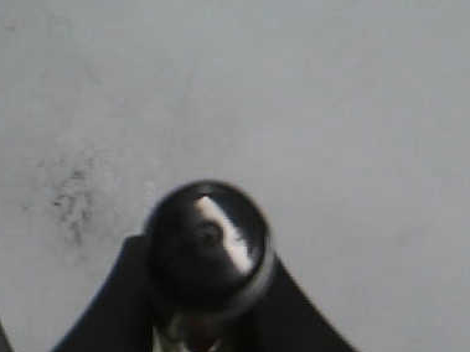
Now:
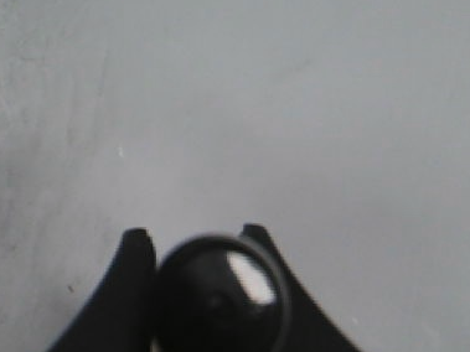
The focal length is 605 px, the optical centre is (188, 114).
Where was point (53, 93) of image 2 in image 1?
hidden
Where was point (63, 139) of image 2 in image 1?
hidden
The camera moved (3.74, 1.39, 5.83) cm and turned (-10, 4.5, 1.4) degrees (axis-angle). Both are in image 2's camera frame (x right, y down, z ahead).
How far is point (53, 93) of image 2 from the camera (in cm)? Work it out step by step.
Same point in image 1: hidden, so can't triangulate
Depth by eye ≈ 24.9 cm
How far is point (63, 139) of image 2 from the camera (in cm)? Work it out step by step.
Same point in image 1: hidden, so can't triangulate
Depth by eye ≈ 24.3 cm
